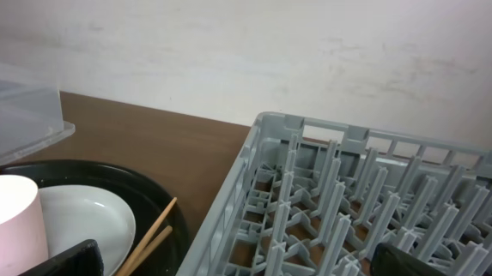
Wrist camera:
remaining TCP advance to the chopsticks seen at (142,249)	14.4 cm.
L/R of the chopsticks seen at (142,249) w.r.t. gripper	Left.
